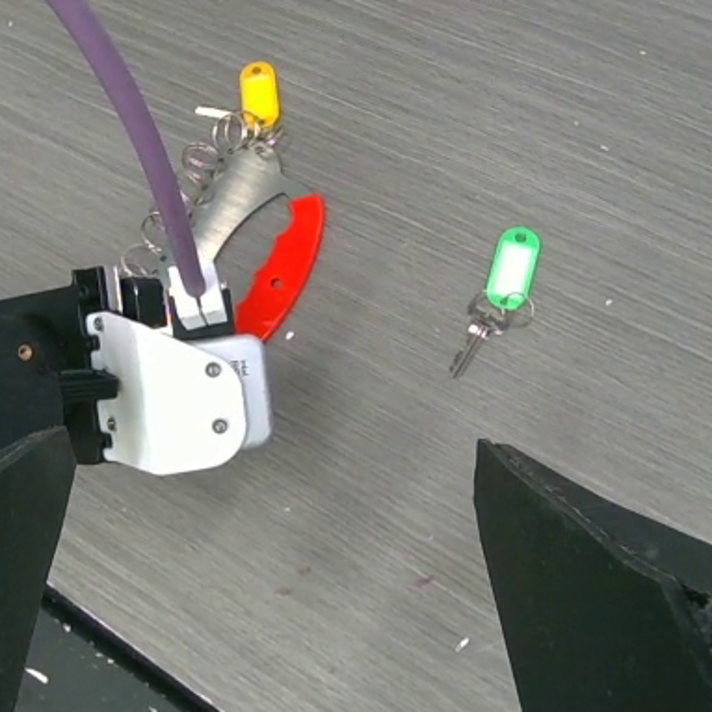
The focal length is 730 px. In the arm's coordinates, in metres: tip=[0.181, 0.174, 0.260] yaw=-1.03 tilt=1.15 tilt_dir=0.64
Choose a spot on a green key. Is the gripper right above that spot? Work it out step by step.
Green key: pixel (504, 268)
Where the gripper would land: (371, 522)
Gap right in the picture ≈ 0.076 m
Gap up in the picture ≈ 0.134 m
Picture right, in the arm's axes = (cos(yaw), sin(yaw)) = (cos(-1.03), sin(-1.03)) = (0.515, -0.857)
Picture up, in the arm's axes = (-sin(yaw), cos(yaw)) = (0.857, 0.515)
Move = gap right * picture right + gap up * picture up = 0.076 * (0.515, -0.857) + 0.134 * (0.857, 0.515) = (0.154, 0.004) m
Target = tip + move = (0.181, 0.174) + (0.154, 0.004) = (0.335, 0.178) m
Length of the move = sqrt(0.154^2 + 0.004^2) = 0.154 m
Lined up (within 0.02 m)? 0.154 >= 0.02, so no
